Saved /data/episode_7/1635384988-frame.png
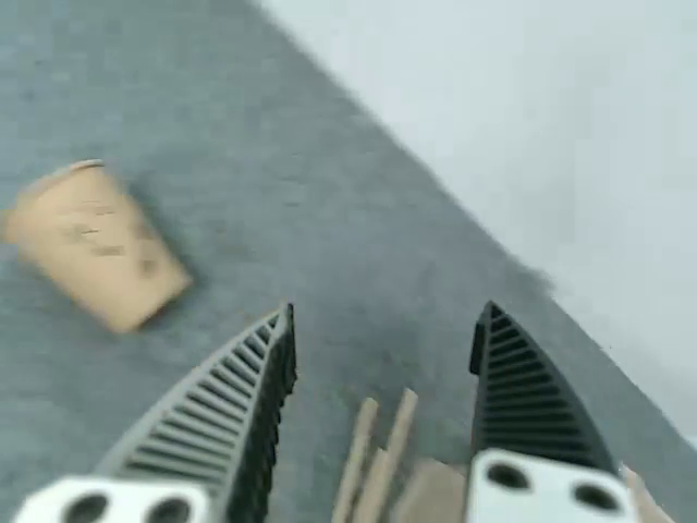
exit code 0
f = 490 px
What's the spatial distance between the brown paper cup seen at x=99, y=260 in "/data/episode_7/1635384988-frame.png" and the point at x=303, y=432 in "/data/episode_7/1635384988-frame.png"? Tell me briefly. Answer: About 0.173 meters.
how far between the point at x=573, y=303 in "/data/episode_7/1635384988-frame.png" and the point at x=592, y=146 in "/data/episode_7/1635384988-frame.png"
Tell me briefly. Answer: About 0.163 meters.
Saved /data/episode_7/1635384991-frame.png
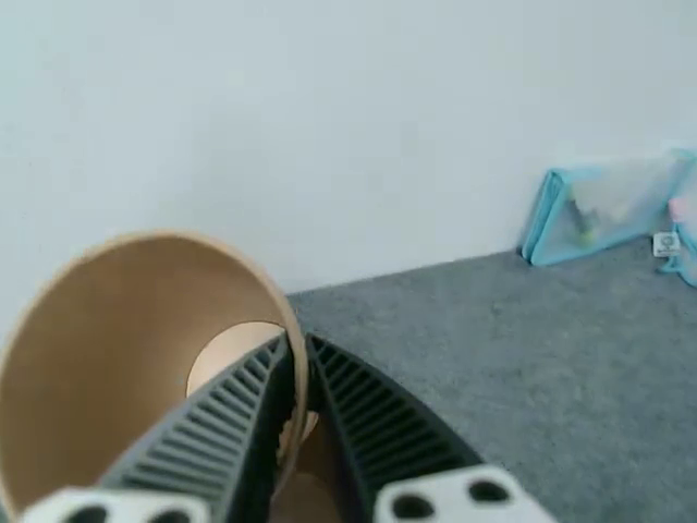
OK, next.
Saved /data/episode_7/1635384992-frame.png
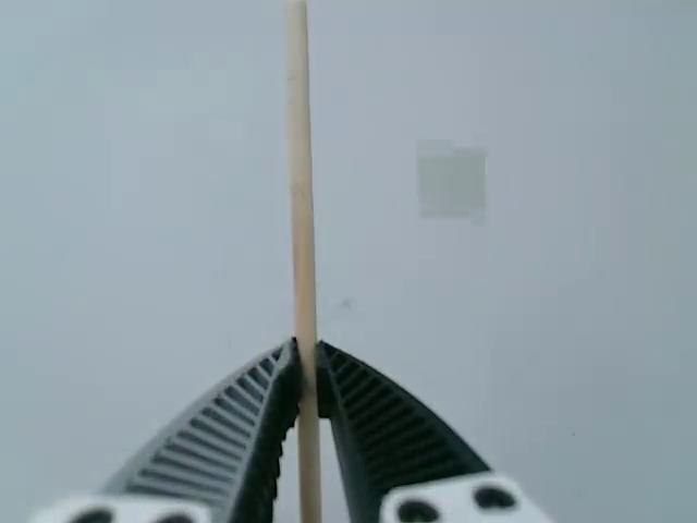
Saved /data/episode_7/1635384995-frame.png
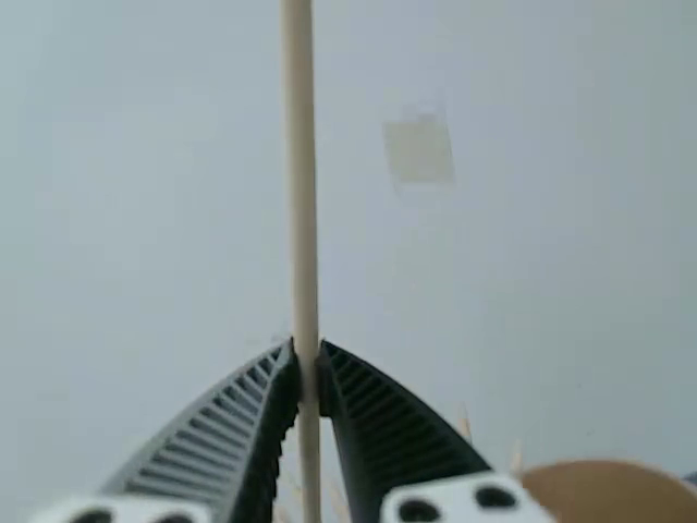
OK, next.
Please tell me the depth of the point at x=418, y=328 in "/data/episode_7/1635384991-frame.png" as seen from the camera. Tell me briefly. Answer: Around 0.504 meters.
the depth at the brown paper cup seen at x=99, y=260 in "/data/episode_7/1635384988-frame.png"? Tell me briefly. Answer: Somewhere near 0.279 meters.
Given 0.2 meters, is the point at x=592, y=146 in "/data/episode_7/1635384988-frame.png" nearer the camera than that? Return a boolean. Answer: false
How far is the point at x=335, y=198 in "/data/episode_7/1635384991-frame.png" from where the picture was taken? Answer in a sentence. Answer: Its depth is about 0.439 meters.
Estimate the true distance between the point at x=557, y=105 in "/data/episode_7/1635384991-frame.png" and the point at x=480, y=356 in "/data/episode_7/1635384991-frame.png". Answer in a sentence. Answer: I get 0.250 meters.
